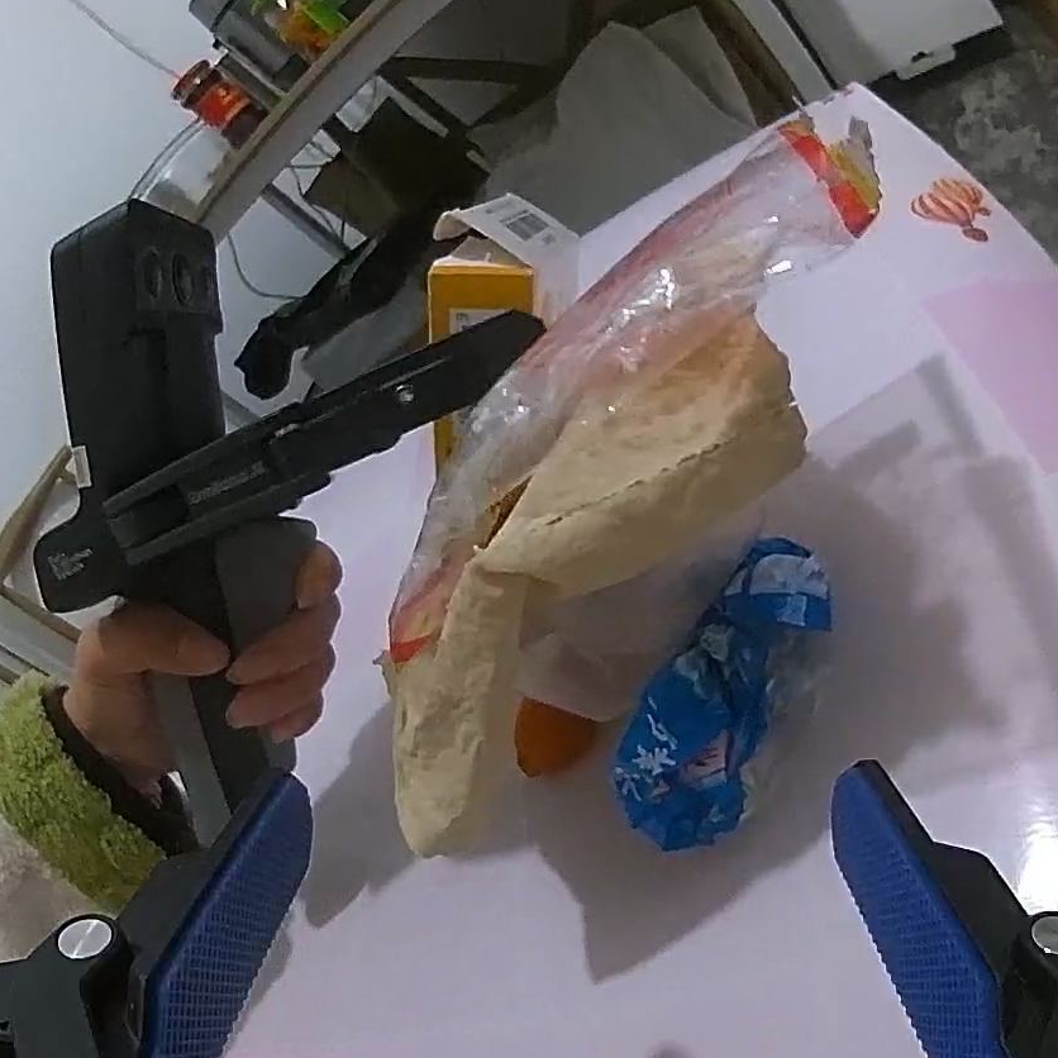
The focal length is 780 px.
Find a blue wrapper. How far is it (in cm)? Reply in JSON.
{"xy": [697, 725], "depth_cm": 17.9}
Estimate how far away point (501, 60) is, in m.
1.522
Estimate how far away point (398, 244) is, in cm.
118.9
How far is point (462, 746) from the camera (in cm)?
15.0
